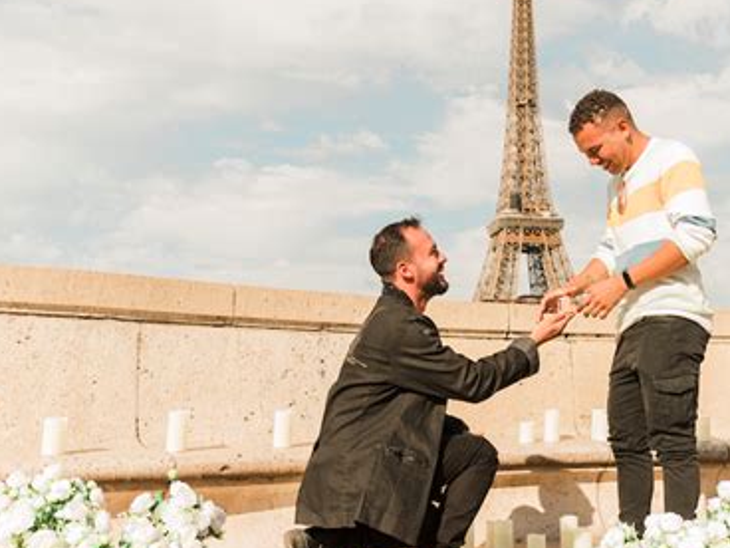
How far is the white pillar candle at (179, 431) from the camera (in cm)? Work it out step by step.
Opposite edges: (179, 409), (175, 453)
Actual size ~ 23.1 cm
Apparent size = sqrt((179 - 175)**2 + (453 - 409)**2) = 44 px
Focal length ~ 850 px
Depth = focal length * actual size / apparent size = 850 * 23.1 / 44 = 446.2 cm
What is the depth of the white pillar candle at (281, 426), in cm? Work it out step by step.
Opposite edges: (282, 409), (281, 449)
Actual size ~ 21.8 cm
Apparent size = sqrt((282 - 281)**2 + (449 - 409)**2) = 40 px
Depth = focal length * actual size / apparent size = 850 * 21.8 / 40 = 463.2 cm
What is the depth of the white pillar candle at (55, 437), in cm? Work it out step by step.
Opposite edges: (55, 416), (52, 458)
Actual size ~ 20.1 cm
Apparent size = sqrt((55 - 52)**2 + (458 - 416)**2) = 42 px
Depth = focal length * actual size / apparent size = 850 * 20.1 / 42 = 406.8 cm
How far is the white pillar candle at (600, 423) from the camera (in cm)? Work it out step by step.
Opposite edges: (599, 408), (599, 442)
Actual size ~ 21.3 cm
Apparent size = 442 - 408 = 34 px
Depth = focal length * actual size / apparent size = 850 * 21.3 / 34 = 532.5 cm
